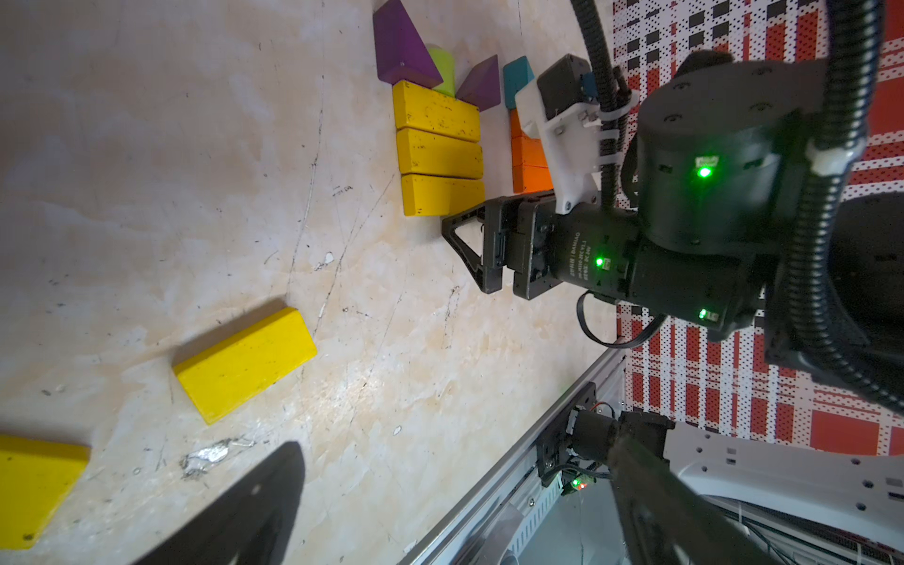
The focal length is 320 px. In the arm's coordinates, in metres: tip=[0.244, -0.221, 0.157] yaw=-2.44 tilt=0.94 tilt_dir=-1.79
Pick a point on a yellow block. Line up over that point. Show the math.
Yellow block: pixel (227, 373)
Going straight down, the gripper lands at: (288, 379)
Error right in the picture ≈ -0.029 m
Error up in the picture ≈ 0.009 m
Picture right, in the arm's axes = (cos(yaw), sin(yaw)) = (cos(-2.44), sin(-2.44)) = (-0.764, -0.645)
Picture up, in the arm's axes = (-sin(yaw), cos(yaw)) = (0.645, -0.764)
Move = error right · picture right + error up · picture up = -0.029 · (-0.764, -0.645) + 0.009 · (0.645, -0.764) = (0.028, 0.012) m
New position = tip + move = (0.244, -0.221) + (0.028, 0.012) = (0.272, -0.209) m
Length of the move = √(0.028² + 0.012²) = 0.030 m
Already lined up (within 0.02 m)? 0.030 ≥ 0.02, so no
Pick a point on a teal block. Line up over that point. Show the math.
Teal block: pixel (516, 71)
Going straight down, the gripper lands at: (288, 379)
Error right in the picture ≈ 0.210 m
Error up in the picture ≈ 0.266 m
Picture right, in the arm's axes = (cos(yaw), sin(yaw)) = (cos(-2.44), sin(-2.44)) = (-0.764, -0.645)
Picture up, in the arm's axes = (-sin(yaw), cos(yaw)) = (0.645, -0.764)
Move = error right · picture right + error up · picture up = 0.210 · (-0.764, -0.645) + 0.266 · (0.645, -0.764) = (0.011, -0.339) m
New position = tip + move = (0.244, -0.221) + (0.011, -0.339) = (0.255, -0.560) m
Length of the move = √(0.011² + (-0.339)²) = 0.339 m
Already lined up (within 0.02 m)? 0.339 ≥ 0.02, so no
